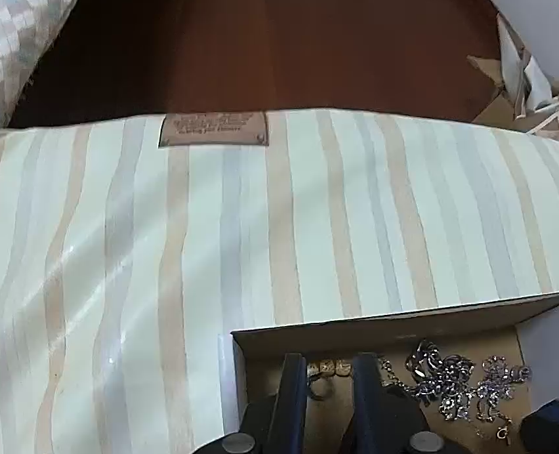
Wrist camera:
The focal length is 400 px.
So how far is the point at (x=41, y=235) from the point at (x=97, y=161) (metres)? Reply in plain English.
~0.064 m
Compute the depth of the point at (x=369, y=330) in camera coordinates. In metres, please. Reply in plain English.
It's 0.168 m away.
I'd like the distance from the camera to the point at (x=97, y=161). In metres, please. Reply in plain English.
0.260 m or so.
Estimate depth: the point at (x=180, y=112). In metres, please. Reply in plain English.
About 0.865 m.
